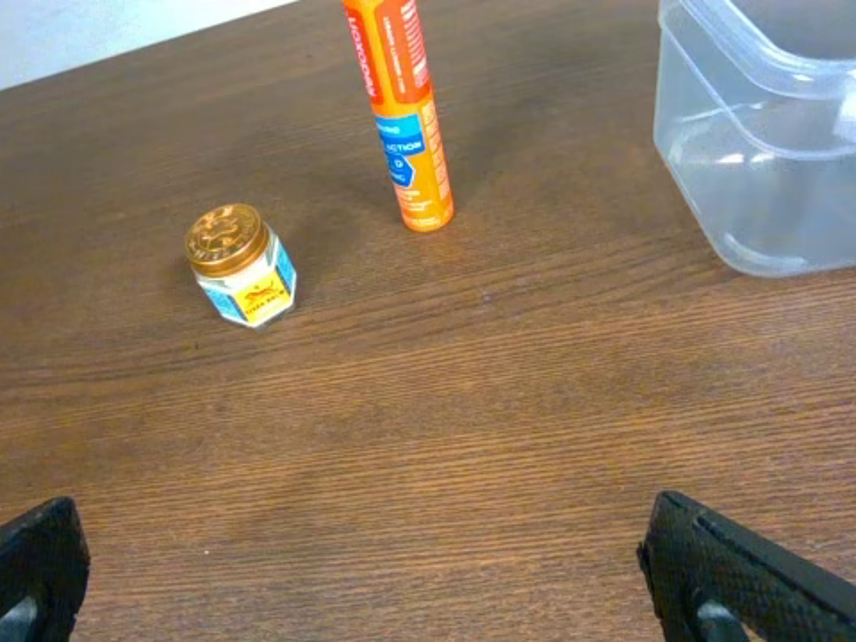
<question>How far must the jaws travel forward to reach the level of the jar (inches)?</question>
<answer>7.0</answer>
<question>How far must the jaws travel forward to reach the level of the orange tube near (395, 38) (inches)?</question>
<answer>7.2</answer>
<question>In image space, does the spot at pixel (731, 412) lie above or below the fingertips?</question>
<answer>above</answer>
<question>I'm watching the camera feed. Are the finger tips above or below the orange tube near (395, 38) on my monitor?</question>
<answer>below</answer>
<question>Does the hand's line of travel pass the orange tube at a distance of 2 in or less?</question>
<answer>no</answer>
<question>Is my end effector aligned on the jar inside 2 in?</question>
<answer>no</answer>
